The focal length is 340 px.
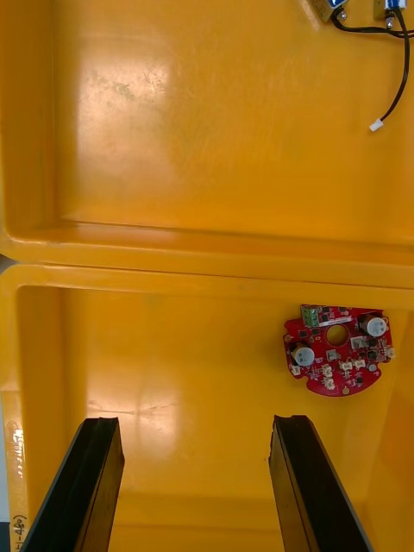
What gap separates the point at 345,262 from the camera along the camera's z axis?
0.21 metres

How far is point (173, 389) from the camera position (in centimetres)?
30.9

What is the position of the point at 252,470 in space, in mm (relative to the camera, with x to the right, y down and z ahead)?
(53, 199, 330)

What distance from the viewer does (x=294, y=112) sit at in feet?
0.83

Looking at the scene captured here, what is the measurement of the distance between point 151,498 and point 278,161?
34.2 cm

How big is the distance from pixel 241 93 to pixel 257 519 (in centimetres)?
39.9

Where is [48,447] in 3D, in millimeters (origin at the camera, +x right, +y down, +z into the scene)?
(-128, 153, 285)

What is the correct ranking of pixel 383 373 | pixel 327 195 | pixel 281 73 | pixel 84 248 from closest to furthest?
pixel 84 248, pixel 281 73, pixel 327 195, pixel 383 373

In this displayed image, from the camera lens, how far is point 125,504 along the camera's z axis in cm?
34.0

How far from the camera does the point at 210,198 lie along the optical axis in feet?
0.88

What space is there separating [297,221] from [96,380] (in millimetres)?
226

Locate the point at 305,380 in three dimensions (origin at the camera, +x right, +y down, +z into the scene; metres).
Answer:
(0.097, 0.103, 0.306)

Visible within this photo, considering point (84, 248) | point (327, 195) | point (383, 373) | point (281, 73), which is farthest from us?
point (383, 373)

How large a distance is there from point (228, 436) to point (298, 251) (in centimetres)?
19.7

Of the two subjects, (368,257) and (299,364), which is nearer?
(368,257)

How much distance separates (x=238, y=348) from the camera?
29.9 cm

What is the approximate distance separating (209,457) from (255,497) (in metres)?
0.07

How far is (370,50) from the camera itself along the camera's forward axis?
9.62 inches

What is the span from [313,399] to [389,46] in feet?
0.96

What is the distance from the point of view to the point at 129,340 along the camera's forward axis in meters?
0.30

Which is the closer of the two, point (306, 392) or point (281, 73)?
point (281, 73)

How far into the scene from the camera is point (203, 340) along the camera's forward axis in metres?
0.30

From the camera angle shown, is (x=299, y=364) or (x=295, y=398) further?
(x=295, y=398)
